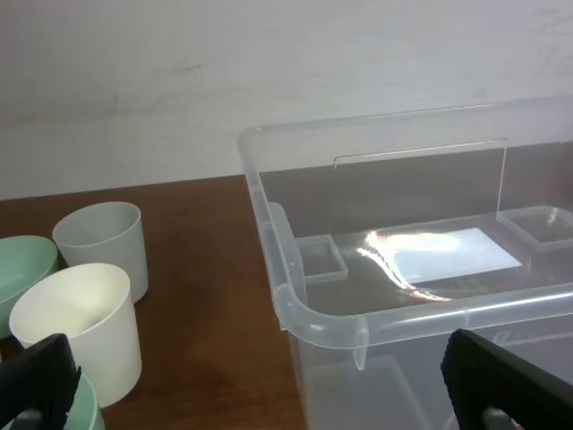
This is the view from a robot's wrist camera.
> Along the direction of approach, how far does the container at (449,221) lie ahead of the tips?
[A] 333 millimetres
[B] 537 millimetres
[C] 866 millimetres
A
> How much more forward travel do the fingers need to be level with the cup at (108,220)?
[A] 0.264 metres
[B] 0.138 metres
A
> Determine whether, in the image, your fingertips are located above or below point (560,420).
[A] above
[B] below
A
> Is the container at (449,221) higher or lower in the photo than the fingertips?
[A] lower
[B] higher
B
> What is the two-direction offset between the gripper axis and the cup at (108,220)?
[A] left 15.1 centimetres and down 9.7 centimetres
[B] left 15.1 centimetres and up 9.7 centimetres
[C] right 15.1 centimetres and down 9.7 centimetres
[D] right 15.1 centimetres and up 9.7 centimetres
A
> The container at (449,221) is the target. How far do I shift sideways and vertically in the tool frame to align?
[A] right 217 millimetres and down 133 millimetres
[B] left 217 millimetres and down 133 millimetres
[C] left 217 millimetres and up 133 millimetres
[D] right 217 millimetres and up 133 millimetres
A
